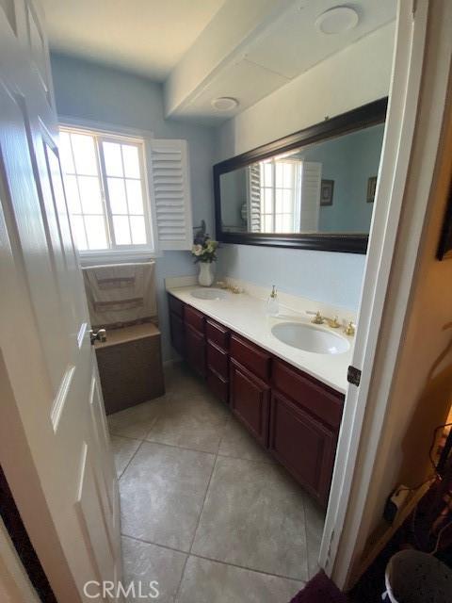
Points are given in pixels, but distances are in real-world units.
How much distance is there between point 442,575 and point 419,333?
851 mm

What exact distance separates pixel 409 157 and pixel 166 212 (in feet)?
6.79

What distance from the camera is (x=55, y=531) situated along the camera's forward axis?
1.44 ft

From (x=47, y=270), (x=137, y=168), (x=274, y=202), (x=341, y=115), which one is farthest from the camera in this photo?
(x=137, y=168)

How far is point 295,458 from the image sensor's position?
129 cm

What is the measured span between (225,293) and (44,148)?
1822 mm

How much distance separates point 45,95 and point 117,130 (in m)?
1.53

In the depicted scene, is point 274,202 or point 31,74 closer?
point 31,74

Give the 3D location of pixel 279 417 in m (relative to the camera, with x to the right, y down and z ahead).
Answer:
(0.28, 0.61, 1.35)

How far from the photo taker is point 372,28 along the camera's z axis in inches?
45.8

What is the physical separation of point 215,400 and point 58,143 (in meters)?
1.96

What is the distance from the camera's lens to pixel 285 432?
4.33ft

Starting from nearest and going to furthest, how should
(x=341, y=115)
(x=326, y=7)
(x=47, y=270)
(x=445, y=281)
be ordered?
(x=47, y=270)
(x=445, y=281)
(x=326, y=7)
(x=341, y=115)

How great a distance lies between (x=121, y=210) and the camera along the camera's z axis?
228cm

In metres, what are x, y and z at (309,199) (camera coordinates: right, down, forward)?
(0.52, -0.63, 1.58)

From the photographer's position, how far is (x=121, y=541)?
118 centimetres

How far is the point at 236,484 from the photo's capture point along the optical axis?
1.45m

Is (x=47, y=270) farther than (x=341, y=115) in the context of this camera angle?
No

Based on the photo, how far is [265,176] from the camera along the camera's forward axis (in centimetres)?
191

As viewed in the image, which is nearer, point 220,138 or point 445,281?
point 445,281

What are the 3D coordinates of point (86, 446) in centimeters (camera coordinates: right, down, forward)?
(-39, 40, 71)

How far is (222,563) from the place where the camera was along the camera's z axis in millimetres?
1114

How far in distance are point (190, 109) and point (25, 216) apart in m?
2.06
